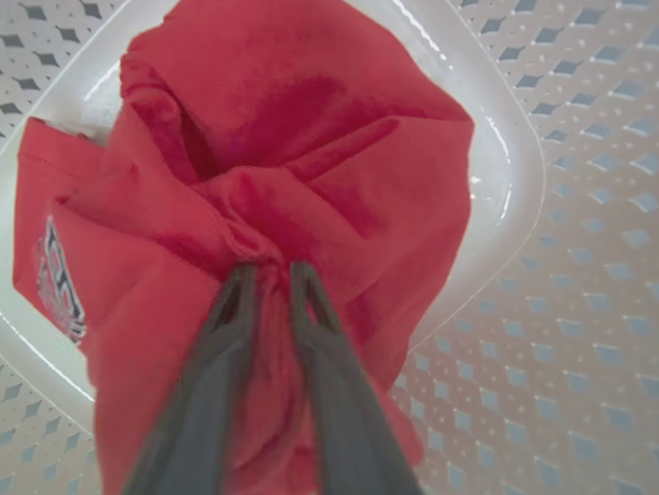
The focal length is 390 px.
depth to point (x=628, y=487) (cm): 11.0
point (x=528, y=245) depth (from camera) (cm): 18.3
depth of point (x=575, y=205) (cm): 16.9
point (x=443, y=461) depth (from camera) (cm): 15.1
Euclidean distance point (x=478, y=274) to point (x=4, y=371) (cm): 22.3
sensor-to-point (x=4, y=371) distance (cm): 16.1
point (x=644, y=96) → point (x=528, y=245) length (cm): 7.1
